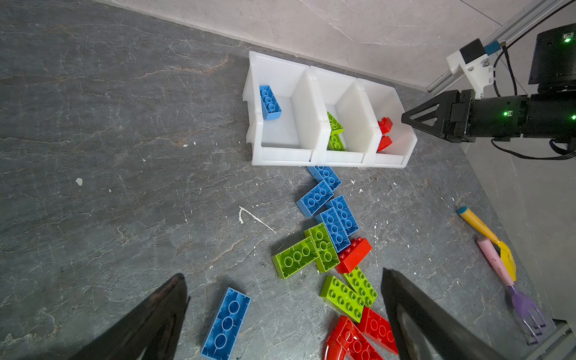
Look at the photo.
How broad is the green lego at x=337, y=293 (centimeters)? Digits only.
3.6

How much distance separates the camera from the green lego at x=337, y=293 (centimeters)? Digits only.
30.1

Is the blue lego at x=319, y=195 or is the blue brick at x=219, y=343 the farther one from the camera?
blue lego

